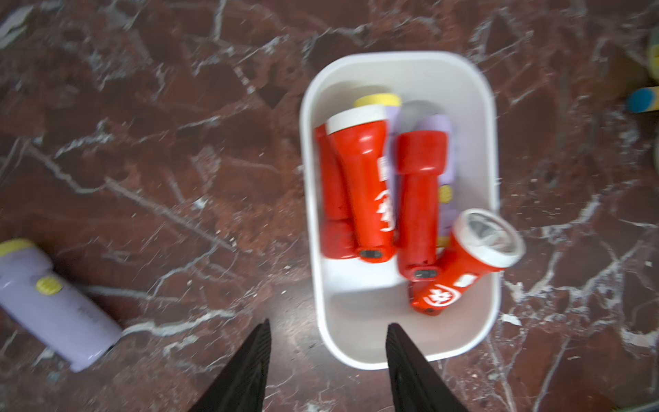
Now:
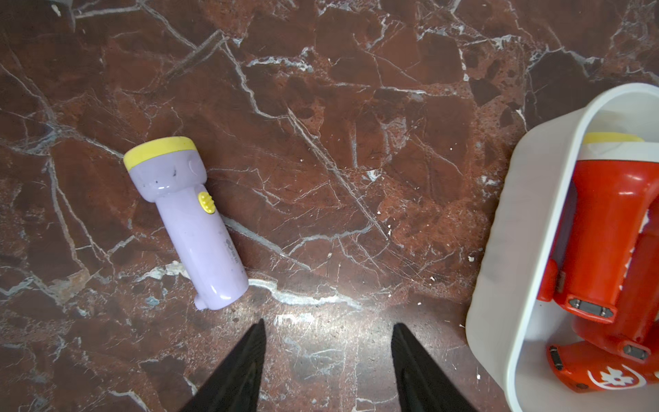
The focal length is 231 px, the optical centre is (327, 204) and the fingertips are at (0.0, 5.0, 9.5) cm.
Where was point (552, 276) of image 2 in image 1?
[350, 236]
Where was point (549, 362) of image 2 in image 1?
[408, 298]
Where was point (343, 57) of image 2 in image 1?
[136, 116]
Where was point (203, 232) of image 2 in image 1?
[51, 311]
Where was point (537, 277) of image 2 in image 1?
[314, 244]
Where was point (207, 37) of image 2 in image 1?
[11, 147]
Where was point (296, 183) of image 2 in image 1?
[137, 236]
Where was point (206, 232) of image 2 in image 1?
[53, 310]
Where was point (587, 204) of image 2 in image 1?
[345, 170]
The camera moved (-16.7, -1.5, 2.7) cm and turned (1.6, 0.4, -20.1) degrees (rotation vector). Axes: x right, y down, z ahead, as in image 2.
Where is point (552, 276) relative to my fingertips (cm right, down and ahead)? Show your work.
Match in image 1: (350, 236)
Lens distortion: small
Corrected for the turn = (350, 236) rotated by (-1.6, -0.4, 20.1) degrees = (335, 248)
Disparity in x = 335 - 552 = -217 px
Pixels from centre = 335 - 327 = 8 px
Depth = (focal length * move right - pixels from centre * move ahead) / disparity = (231 * (-16.7) - 8 * 2.7) / (-217) = (-3857.7 - 21.6) / (-217) = -3879.3 / (-217) = 17.9 cm
Right of the camera: about 17.5 cm
Down from the camera: about 5.2 cm
From the fingertips = (right, down, depth) - fingertips = (17.5, 5.2, 17.9) - (0.0, 5.0, 9.5) = (17.5, 0.2, 8.4) cm
Between the fingers? no
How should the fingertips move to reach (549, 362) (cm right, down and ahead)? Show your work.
Match in image 1: (408, 298)
Lens distortion: small
Corrected for the turn = (408, 298) rotated by (-1.6, -0.4, 20.1) degrees = (369, 328)
Disparity in x = 369 - 549 = -180 px
Pixels from centre = 369 - 327 = 42 px
Depth = (focal length * move right - pixels from centre * move ahead) / disparity = (231 * (-16.7) - 42 * 2.7) / (-180) = (-3857.7 - 113.4) / (-180) = -3971.1 / (-180) = 22.1 cm
Right of the camera: about 21.3 cm
Down from the camera: about 14.2 cm
From the fingertips = (right, down, depth) - fingertips = (21.3, 14.2, 22.1) - (0.0, 5.0, 9.5) = (21.3, 9.2, 12.6) cm
Between the fingers? no
